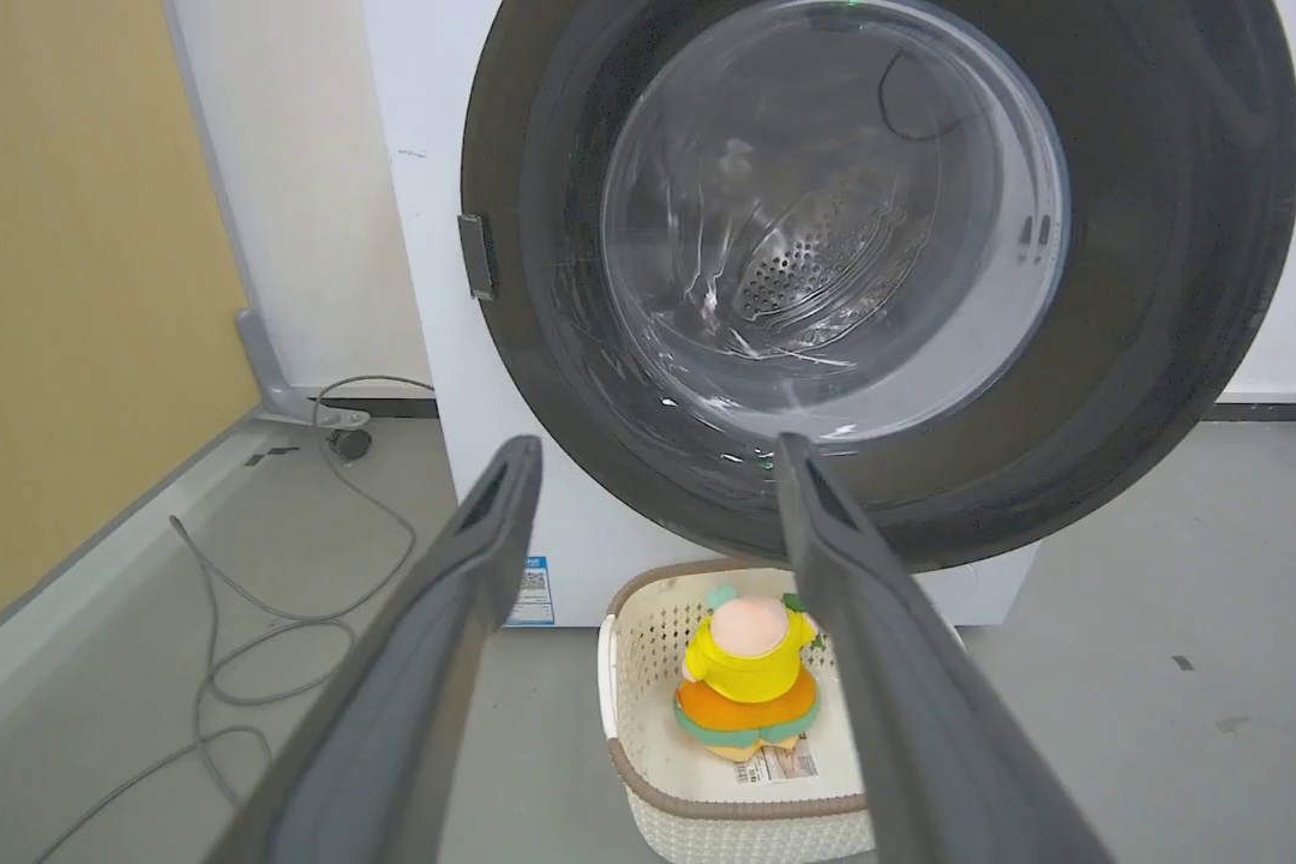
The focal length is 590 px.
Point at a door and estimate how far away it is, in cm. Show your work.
Location: (1167, 361)
Edges: (471, 285), (1277, 285)
Span in the image = 1277 − 471 = 806 px
Physical span ≈ 49.5 cm
Distance = focal length × physical span / span in the image = 590 × 49.5 / 806 = 36.2 cm
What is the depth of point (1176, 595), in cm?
76.8
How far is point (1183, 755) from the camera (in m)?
0.58
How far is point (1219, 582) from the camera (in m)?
0.79
